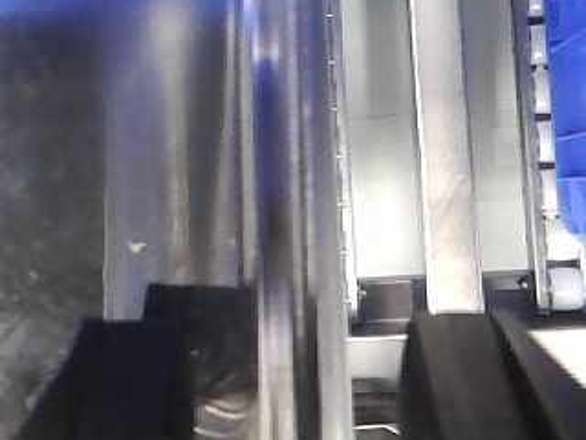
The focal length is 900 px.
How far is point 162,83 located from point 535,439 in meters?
0.11

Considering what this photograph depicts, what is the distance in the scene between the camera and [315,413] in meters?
0.14

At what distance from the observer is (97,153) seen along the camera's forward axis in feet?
0.59

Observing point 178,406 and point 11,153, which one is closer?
point 178,406

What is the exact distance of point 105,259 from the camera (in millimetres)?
182

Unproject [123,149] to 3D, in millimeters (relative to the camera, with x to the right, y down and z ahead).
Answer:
(-34, -14, 180)

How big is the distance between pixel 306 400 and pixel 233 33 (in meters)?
0.07

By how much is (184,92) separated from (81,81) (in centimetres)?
2.2

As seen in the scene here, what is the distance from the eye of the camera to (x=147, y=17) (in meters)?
0.18

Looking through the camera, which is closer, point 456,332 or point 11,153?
point 456,332

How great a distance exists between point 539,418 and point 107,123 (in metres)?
0.11

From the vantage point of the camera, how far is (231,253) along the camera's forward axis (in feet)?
0.58

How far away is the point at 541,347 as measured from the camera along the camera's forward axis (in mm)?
107

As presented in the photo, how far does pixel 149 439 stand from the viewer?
0.09 metres

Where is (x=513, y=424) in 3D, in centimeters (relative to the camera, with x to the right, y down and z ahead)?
(2.3, 2.1, 9.6)

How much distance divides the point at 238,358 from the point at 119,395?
57mm

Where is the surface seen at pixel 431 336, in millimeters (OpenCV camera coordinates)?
(16, 14, 110)

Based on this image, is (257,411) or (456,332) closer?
(456,332)

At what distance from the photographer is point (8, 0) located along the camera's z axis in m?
0.18

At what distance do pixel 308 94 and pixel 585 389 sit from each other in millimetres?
62

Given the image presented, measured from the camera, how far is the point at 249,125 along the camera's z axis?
0.553ft
